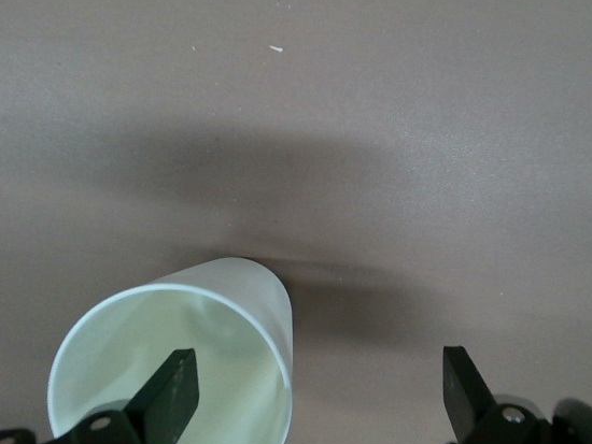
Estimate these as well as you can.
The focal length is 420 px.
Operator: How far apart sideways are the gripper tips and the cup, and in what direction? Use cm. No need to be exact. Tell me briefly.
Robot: It's 8 centimetres left.
